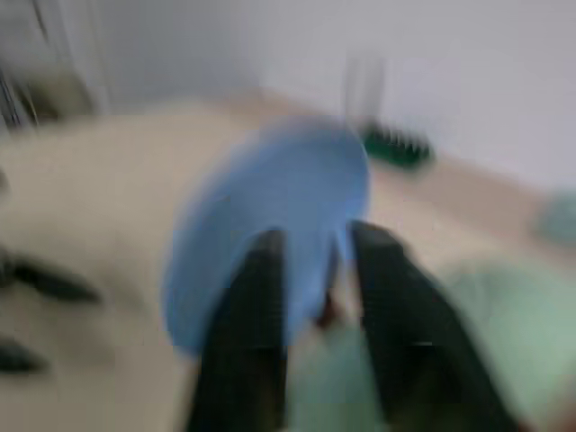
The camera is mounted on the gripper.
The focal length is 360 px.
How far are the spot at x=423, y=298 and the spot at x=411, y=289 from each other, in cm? 0.3 cm
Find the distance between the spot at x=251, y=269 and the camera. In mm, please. 75 mm
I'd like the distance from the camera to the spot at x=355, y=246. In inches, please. 3.2 in
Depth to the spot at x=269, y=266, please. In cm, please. 7.6 cm
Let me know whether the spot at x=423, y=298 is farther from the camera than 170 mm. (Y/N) N
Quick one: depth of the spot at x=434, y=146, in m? 0.669 m
